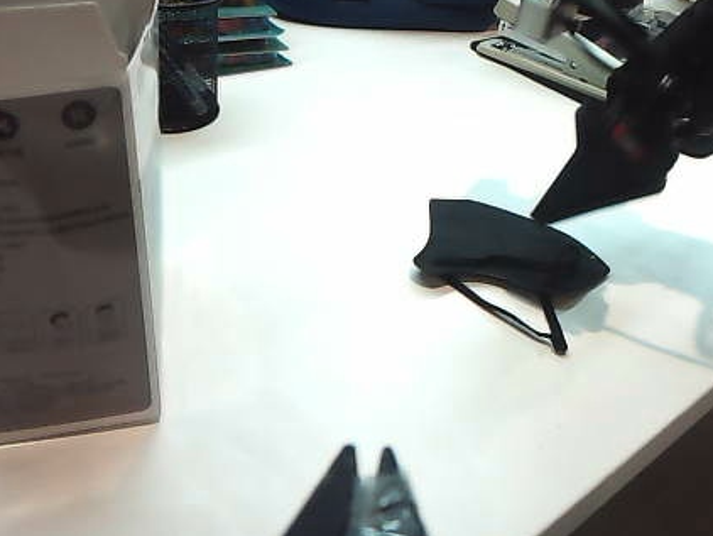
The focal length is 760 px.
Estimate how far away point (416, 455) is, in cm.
34.8
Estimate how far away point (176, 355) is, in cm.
37.9
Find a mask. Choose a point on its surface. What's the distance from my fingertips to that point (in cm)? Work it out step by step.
Where the fingertips would meet: at (365, 475), depth ≈ 9.5 cm
Mask: at (507, 251), depth ≈ 48.7 cm
Ahead = object depth − fingertip depth = 48.7 − 9.5 = 39.2 cm
Right of the fingertips ≈ 5.2 cm
Down from the fingertips ≈ 1.5 cm
Total distance = √(ahead² + right² + down²) = √(39.2² + 5.2² + 1.5²) = 39.6 cm
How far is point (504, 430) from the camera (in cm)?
37.0
